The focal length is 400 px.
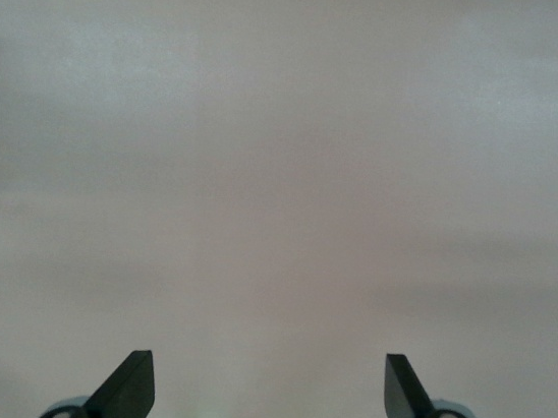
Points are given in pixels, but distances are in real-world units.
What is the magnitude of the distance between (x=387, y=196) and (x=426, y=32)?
0.752 ft

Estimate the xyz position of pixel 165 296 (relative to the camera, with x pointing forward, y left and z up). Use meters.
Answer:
(0.622, 0.177, -0.137)

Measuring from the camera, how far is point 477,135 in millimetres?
544

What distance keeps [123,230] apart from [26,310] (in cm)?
21.7

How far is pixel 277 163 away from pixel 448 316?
0.356m

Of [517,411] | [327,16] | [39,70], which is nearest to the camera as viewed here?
[327,16]

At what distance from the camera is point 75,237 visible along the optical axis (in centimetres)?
61.4

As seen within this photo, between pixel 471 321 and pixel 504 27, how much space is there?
16.88 inches

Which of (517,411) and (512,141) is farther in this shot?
(517,411)

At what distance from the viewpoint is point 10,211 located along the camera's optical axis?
613 millimetres

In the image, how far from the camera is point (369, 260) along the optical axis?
0.589 meters

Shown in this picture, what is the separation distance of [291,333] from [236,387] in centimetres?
13.6

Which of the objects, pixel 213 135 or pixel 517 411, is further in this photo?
pixel 517 411

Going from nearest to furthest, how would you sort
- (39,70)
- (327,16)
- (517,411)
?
(327,16)
(39,70)
(517,411)

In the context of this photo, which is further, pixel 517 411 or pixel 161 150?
pixel 517 411

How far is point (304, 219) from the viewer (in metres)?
0.583

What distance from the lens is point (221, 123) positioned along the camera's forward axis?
566 millimetres

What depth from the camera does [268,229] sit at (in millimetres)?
590

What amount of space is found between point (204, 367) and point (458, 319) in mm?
415

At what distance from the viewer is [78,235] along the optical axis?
0.612 meters

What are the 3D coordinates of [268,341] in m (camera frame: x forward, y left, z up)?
(0.625, 0.016, -0.211)

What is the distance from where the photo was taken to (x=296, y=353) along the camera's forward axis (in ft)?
2.051

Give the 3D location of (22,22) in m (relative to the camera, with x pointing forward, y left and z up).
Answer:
(0.560, 0.349, 0.254)
